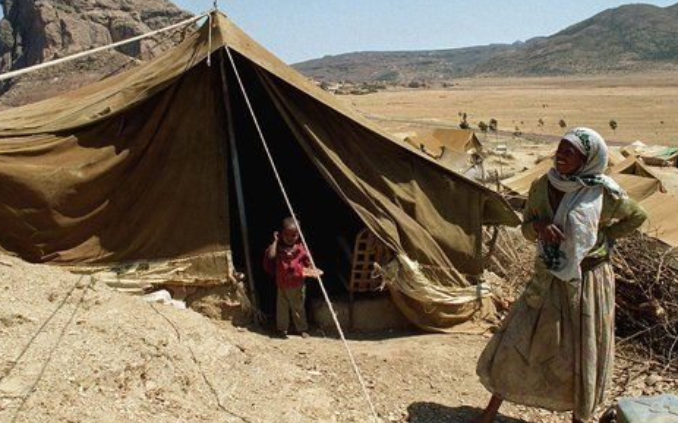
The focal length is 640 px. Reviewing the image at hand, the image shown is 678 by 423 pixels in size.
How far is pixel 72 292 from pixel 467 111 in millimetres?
58214

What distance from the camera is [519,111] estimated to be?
198ft

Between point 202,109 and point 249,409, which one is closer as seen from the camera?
point 249,409

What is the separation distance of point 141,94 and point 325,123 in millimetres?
1783

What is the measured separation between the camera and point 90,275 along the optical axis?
234 inches

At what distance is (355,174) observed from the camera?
6.34m

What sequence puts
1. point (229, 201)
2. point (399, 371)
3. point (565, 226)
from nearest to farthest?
1. point (565, 226)
2. point (399, 371)
3. point (229, 201)

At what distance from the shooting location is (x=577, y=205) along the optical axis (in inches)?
157

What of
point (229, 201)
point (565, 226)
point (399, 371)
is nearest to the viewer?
point (565, 226)

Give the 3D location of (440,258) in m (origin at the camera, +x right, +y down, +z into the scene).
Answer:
(1.03, 0.48, 6.53)

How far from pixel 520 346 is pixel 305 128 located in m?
2.97

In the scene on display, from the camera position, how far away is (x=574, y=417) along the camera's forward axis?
440 centimetres

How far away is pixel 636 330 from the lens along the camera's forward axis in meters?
6.03

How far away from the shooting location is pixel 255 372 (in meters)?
5.04

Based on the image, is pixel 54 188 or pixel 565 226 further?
pixel 54 188

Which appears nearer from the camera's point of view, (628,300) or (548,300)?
(548,300)

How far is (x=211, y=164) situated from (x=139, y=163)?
67 centimetres

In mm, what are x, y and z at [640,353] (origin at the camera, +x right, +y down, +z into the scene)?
(2744, 1291, 5773)

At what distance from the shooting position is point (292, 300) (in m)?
6.17

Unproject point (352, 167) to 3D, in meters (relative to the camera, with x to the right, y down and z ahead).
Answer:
(0.13, -0.44, 6.35)

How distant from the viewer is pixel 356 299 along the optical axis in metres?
6.70

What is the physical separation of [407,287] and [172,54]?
364 cm

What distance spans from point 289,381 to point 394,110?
56.0m
